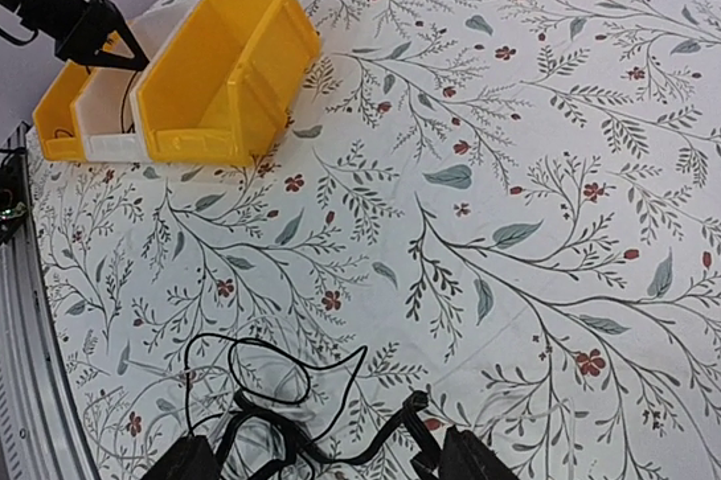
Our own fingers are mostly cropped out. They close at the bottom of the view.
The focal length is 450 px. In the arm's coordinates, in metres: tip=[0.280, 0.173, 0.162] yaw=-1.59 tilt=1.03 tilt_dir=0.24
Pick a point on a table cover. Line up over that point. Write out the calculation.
Table cover: pixel (494, 199)
Going straight down, the gripper lands at: (437, 457)
Error right in the picture ~ 0.056 m
Error up in the picture ~ 0.150 m
Picture right, in the arm's axes = (cos(yaw), sin(yaw)) = (cos(-1.59), sin(-1.59)) = (-0.019, -1.000)
Picture up, in the arm's axes = (-sin(yaw), cos(yaw)) = (1.000, -0.019)
Move = error right * picture right + error up * picture up = 0.056 * (-0.019, -1.000) + 0.150 * (1.000, -0.019) = (0.149, -0.059) m
New position = tip + move = (0.280, 0.173) + (0.149, -0.059) = (0.429, 0.114) m
Distance to move = sqrt(0.149**2 + (-0.059)**2) = 0.160 m
Lined up to begin with (within 0.02 m)? 0.160 >= 0.02, so no
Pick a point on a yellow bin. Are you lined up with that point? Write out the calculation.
Yellow bin: pixel (214, 97)
Going straight down, the gripper lands at: (437, 457)
Error right in the picture ~ -0.177 m
Error up in the picture ~ 0.342 m
Picture right, in the arm's axes = (cos(yaw), sin(yaw)) = (cos(-1.59), sin(-1.59)) = (-0.019, -1.000)
Picture up, in the arm's axes = (-sin(yaw), cos(yaw)) = (1.000, -0.019)
Move = error right * picture right + error up * picture up = -0.177 * (-0.019, -1.000) + 0.342 * (1.000, -0.019) = (0.345, 0.171) m
New position = tip + move = (0.280, 0.173) + (0.345, 0.171) = (0.625, 0.344) m
Distance to move = sqrt(0.345**2 + 0.171**2) = 0.385 m
Lined up (within 0.02 m)? 0.385 >= 0.02, so no
